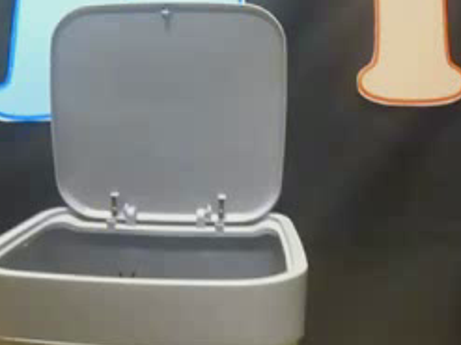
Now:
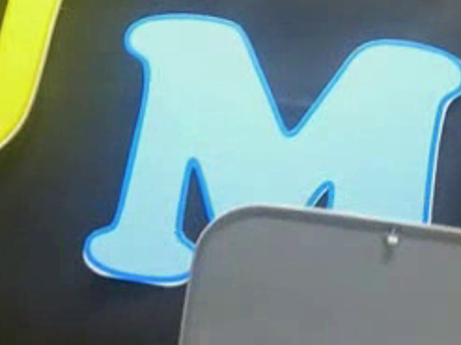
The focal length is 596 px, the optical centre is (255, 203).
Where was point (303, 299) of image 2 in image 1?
[122, 66]
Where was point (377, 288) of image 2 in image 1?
[167, 52]
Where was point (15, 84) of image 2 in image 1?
out of view
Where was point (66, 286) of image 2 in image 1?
out of view
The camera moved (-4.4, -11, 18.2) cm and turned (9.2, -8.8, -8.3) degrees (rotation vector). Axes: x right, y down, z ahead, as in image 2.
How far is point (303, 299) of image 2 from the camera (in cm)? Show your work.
Match in image 1: (122, 66)
Lens distortion: too large to triangulate
Estimated depth ≈ 29.1 cm
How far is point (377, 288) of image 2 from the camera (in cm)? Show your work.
Match in image 1: (167, 52)
Lens distortion: too large to triangulate
Estimated depth ≈ 28.5 cm
